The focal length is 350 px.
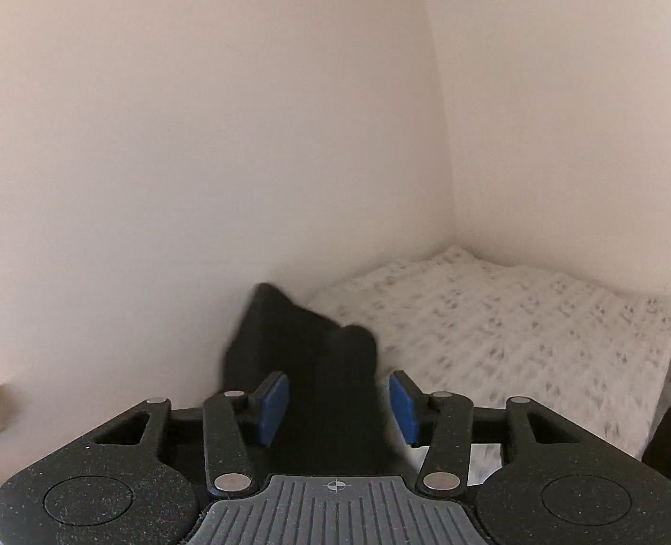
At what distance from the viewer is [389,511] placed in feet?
0.15

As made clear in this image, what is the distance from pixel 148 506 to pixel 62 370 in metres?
0.27

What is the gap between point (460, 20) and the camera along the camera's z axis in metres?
0.30

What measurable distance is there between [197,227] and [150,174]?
57mm

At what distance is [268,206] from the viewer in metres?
0.28

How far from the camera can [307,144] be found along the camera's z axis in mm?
282

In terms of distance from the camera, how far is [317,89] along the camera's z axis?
0.27 metres

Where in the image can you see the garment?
[326, 380]

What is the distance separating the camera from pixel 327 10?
0.839 ft

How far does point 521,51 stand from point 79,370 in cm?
50.2

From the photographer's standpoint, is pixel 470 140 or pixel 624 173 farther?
pixel 470 140

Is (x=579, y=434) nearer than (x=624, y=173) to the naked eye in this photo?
Yes

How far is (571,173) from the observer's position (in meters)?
0.28

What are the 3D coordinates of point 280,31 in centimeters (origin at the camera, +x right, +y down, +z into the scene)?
(-4.7, -20.5, 24.5)

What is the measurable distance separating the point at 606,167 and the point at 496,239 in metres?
0.16

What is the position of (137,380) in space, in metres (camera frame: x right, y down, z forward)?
(-0.170, 0.089, 0.257)

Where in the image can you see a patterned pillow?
(521, 328)

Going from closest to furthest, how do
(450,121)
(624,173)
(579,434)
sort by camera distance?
(579,434)
(624,173)
(450,121)

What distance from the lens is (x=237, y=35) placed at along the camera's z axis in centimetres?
23.1
